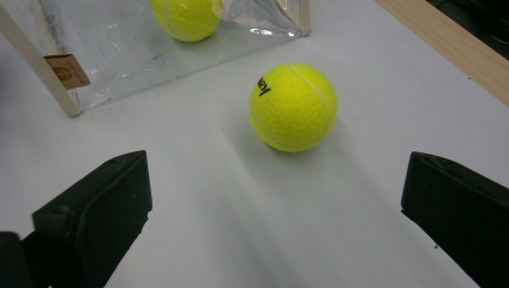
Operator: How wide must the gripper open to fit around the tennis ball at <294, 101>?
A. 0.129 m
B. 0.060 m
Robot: B.
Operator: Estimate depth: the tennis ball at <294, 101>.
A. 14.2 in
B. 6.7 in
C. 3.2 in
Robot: B.
